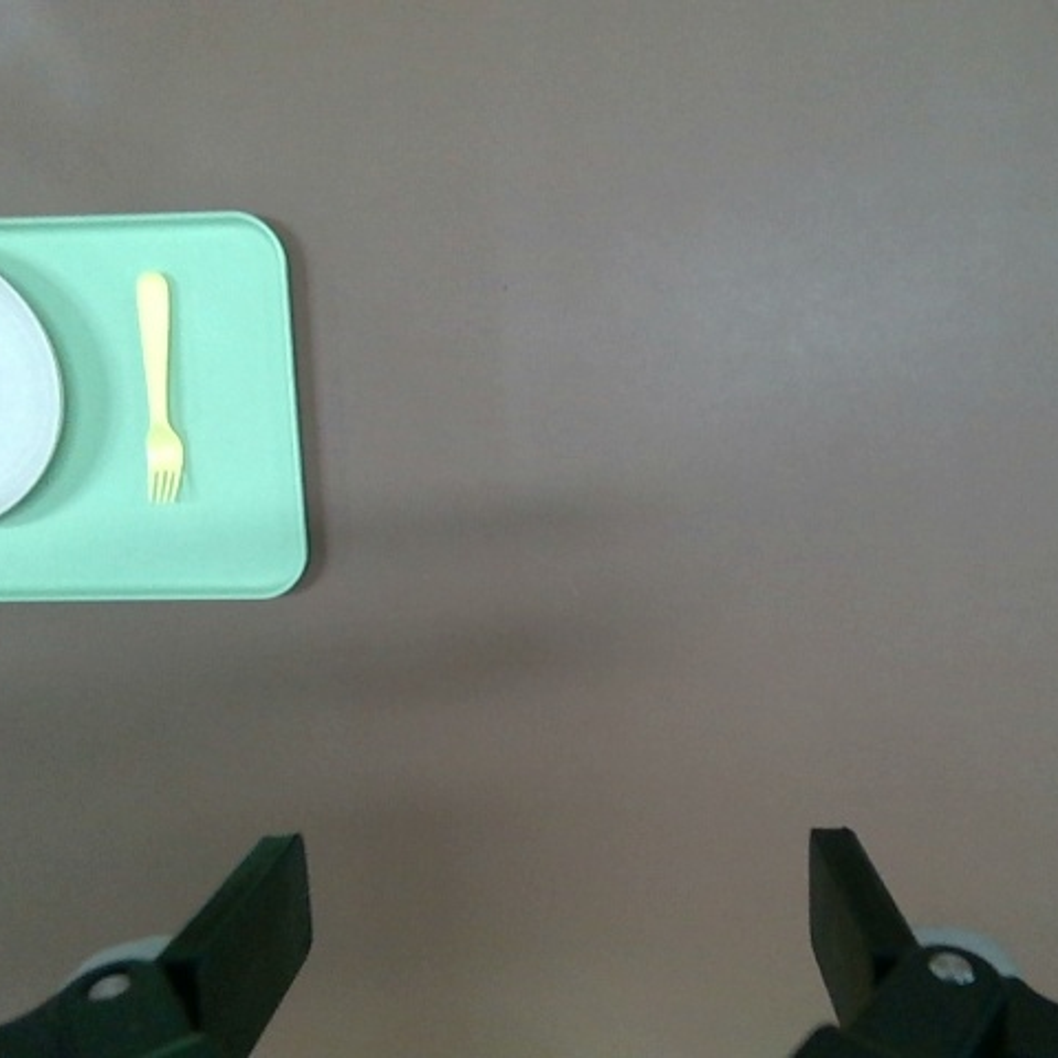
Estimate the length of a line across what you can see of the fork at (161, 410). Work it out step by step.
True size ≈ 15.8 cm
Edge pixels: (154, 271), (167, 500)
Size in the image = √((167 − 154)² + (500 − 271)²) = 229 px
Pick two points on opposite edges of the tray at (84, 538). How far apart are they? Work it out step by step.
True size ≈ 26.8 cm
Edge pixels: (102, 216), (106, 597)
Size in the image = √((106 − 102)² + (597 − 216)²) = 381 px
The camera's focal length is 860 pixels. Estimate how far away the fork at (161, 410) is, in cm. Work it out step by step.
Depth = focal length × true size / size in the image = 860 × 15.8 / 229 = 59.3 cm
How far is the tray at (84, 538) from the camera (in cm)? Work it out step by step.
Depth = focal length × true size / size in the image = 860 × 26.8 / 381 = 60.5 cm
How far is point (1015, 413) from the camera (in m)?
0.578
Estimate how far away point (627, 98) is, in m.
0.557
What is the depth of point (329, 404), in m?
0.596
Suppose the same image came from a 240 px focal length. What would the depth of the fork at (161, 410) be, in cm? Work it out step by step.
Depth = focal length × true size / size in the image = 240 × 15.8 / 229 = 16.6 cm
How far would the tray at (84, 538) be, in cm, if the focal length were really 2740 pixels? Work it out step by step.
Depth = focal length × true size / size in the image = 2740 × 26.8 / 381 = 192.7 cm
